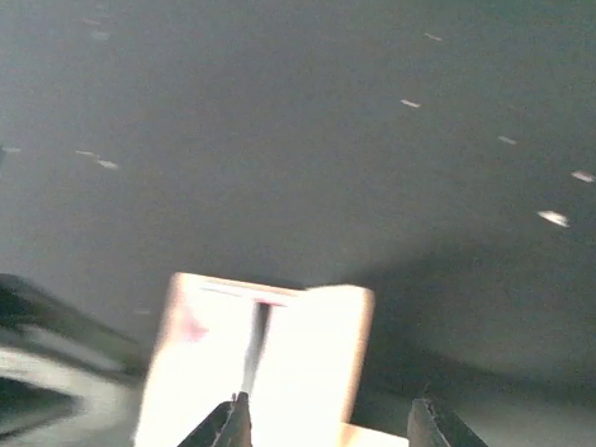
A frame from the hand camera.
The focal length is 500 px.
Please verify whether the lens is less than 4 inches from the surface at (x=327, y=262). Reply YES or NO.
NO
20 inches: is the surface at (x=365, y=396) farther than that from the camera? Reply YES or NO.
NO
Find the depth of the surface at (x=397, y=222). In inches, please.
approximately 8.3 inches
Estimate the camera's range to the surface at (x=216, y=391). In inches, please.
approximately 9.0 inches
